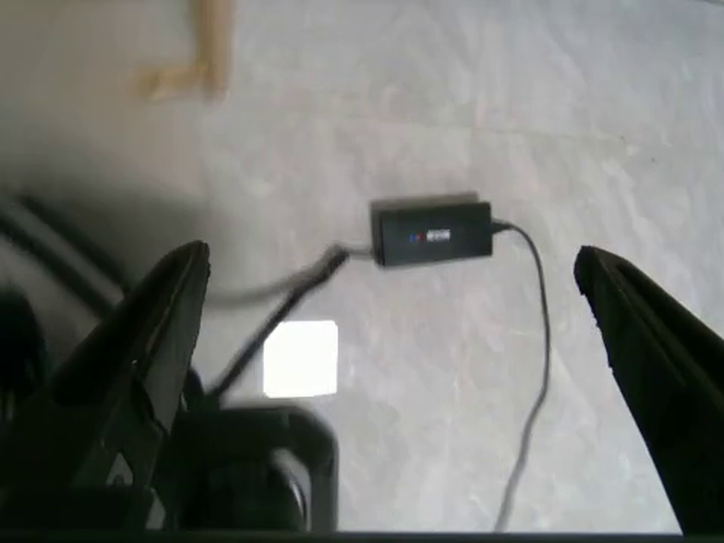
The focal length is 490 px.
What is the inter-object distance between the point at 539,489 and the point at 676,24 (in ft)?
3.00

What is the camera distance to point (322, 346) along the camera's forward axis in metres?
0.81

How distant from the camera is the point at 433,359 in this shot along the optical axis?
86.3cm

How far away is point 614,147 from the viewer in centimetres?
90.0

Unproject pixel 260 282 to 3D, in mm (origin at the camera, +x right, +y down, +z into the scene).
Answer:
(-162, 18, 788)

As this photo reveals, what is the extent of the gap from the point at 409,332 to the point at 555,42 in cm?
55.9

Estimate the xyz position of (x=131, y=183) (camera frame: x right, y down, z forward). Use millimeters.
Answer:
(-328, -126, 699)

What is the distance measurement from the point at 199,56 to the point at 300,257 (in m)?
0.33

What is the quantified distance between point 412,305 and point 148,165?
0.46 metres

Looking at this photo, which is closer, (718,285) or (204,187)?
(204,187)

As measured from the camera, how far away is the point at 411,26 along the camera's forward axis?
0.78 m

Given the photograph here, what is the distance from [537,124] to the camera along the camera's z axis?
2.816 feet

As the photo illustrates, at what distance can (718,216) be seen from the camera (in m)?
0.97

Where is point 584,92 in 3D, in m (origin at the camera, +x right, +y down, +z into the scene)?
(0.393, -0.316, 0.868)

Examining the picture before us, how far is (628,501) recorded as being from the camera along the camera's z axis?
1061 mm

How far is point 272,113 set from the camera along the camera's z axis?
0.73 metres

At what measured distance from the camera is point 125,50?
2.197ft

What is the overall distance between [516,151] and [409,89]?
21.9 cm

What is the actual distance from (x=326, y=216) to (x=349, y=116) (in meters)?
0.16
